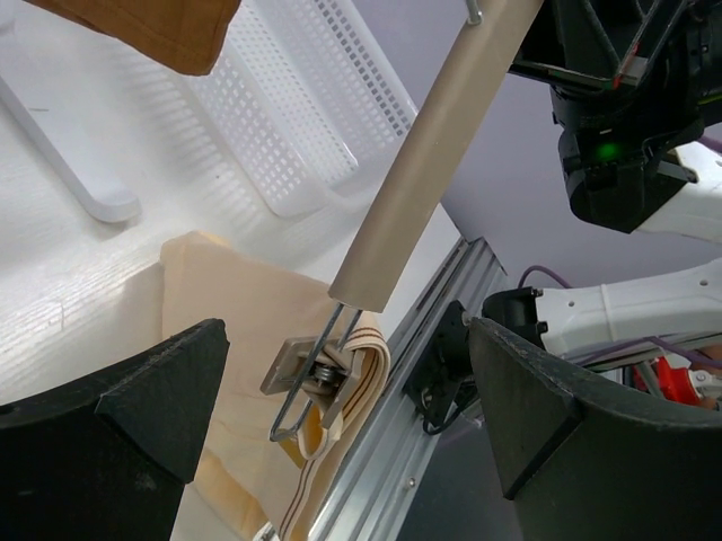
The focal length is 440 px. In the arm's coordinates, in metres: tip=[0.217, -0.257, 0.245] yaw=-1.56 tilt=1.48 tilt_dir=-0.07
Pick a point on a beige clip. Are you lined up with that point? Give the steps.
Beige clip: pixel (329, 386)
Going straight down, the gripper lands at: (346, 324)
Gap right in the picture: about 0.007 m (measured in the arm's xy plane; from this camera angle, the point appears left of the landing spot)
Gap up in the picture: about -0.016 m
Picture right, in the arm's axes = (cos(yaw), sin(yaw)) = (cos(-1.56), sin(-1.56)) = (0.011, -1.000)
Picture up, in the arm's axes = (-sin(yaw), cos(yaw)) = (1.000, 0.011)
Move = gap right * picture right + gap up * picture up = 0.007 * (0.011, -1.000) + (-0.016) * (1.000, 0.011) = (-0.016, -0.007) m
Target = tip + move = (0.217, -0.257) + (-0.016, -0.007) = (0.201, -0.264) m
Length of the move = sqrt((-0.016)^2 + (-0.007)^2) = 0.017 m
Lined up (within 0.02 m)? 0.017 < 0.02, so yes
